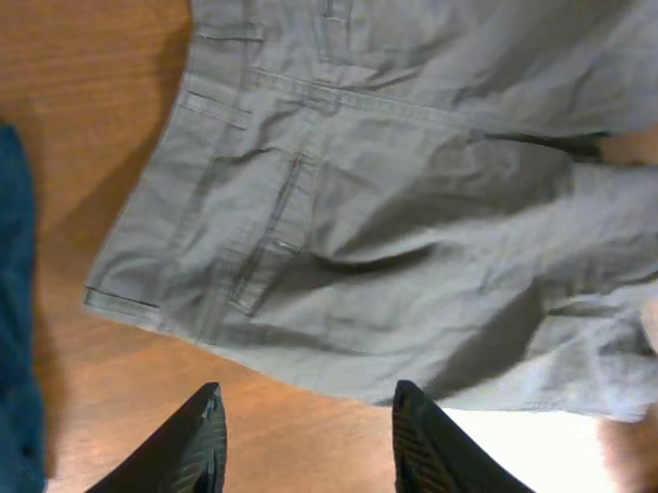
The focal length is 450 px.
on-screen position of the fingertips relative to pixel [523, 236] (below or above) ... below
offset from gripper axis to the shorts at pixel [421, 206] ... right: 8.6 centimetres; down: 5.5 centimetres
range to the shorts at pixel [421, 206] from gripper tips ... 28.4 centimetres
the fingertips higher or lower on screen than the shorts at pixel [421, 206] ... lower
